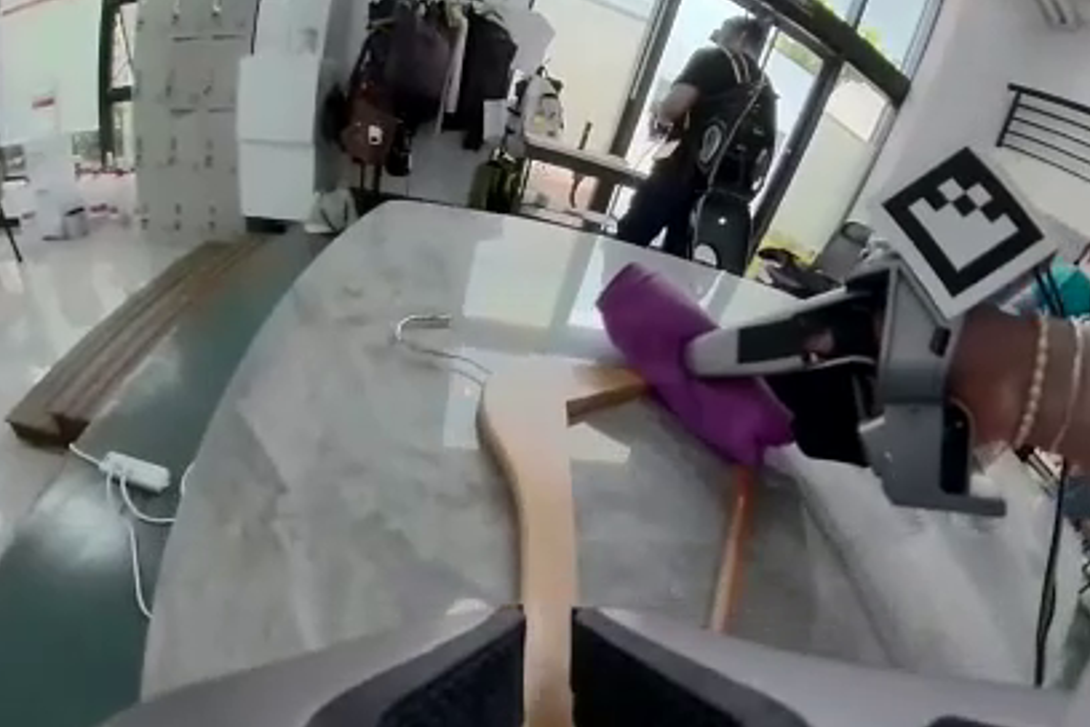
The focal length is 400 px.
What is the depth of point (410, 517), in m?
0.15
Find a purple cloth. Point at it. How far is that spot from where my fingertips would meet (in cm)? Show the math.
Where the fingertips would meet: pixel (574, 596), depth ≈ 11.0 cm
Purple cloth: pixel (647, 314), depth ≈ 25.0 cm
Ahead = object depth − fingertip depth = 25.0 − 11.0 = 14.0 cm
Right of the fingertips ≈ 5.7 cm
Down from the fingertips ≈ -11.5 cm
Total distance = √(ahead² + right² + down²) = √(14.0² + 5.7² + (-11.5)²) = 19.0 cm
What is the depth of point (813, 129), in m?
2.84
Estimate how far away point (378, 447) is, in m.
0.17
